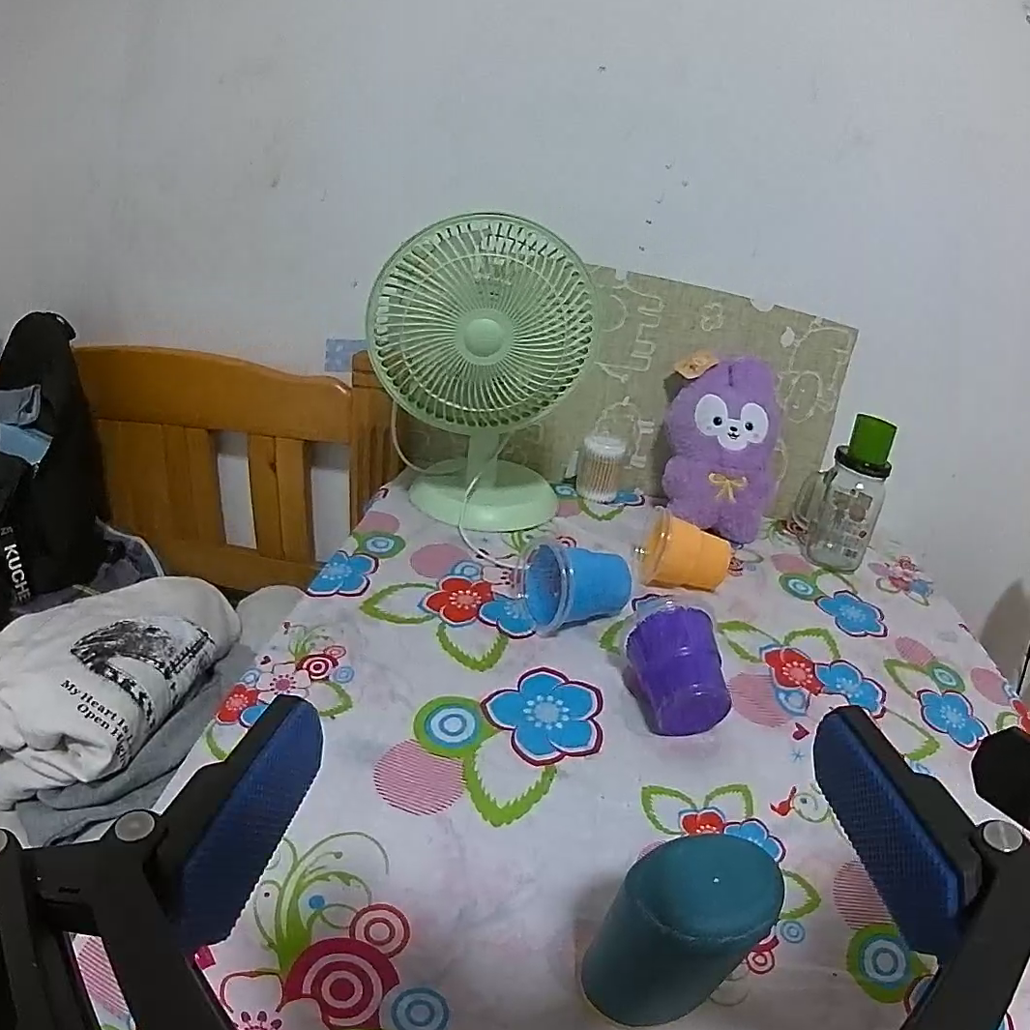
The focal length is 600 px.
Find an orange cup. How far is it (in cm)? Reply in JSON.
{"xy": [685, 549], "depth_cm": 56.0}
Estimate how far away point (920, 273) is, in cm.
65.0
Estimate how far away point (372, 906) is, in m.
0.252
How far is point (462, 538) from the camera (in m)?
0.619
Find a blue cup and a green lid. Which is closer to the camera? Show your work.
Blue cup: at (573, 588), depth ≈ 47.0 cm
Green lid: at (872, 440), depth ≈ 61.8 cm
Depths: 47.0 < 61.8
Closer: blue cup
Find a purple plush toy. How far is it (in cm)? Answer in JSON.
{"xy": [721, 446], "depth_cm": 67.5}
